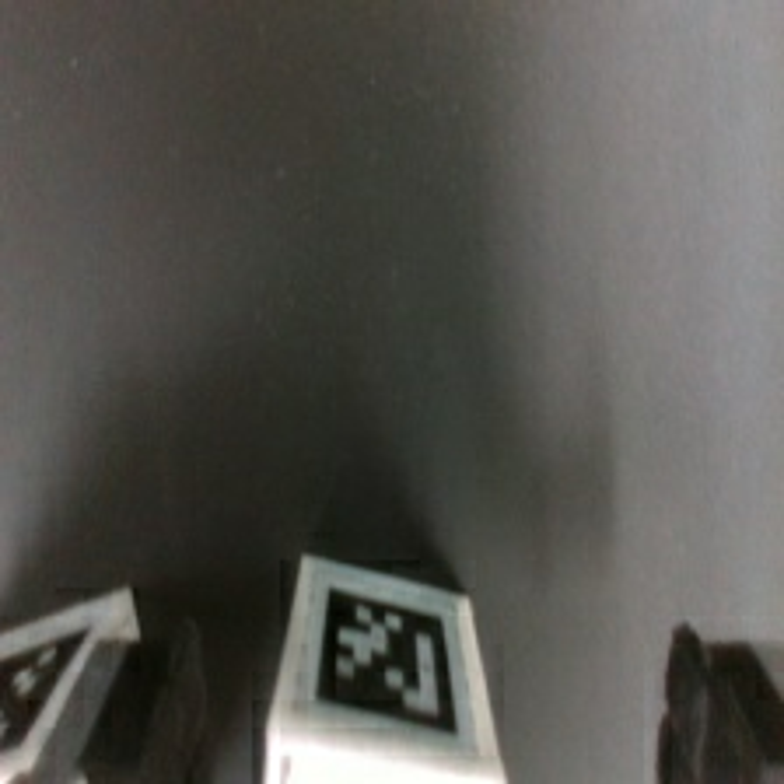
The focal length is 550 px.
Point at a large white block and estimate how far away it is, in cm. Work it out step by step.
Location: (383, 680)
Endpoints: (281, 670), (481, 670)
Span in pixels = 481 - 281 = 200 px
Physical span ≈ 3.1 cm
Depth = focal length × physical span / span in pixels = 550 × 3.1 / 200 = 8.5 cm
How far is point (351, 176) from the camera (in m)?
0.091
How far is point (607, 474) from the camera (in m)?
0.099
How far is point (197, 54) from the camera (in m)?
0.088
